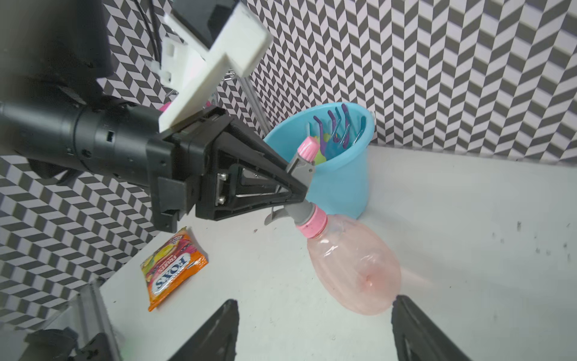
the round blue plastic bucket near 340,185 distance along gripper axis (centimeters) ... 25.0
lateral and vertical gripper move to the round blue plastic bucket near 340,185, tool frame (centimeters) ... right 6.0 / down 6.3
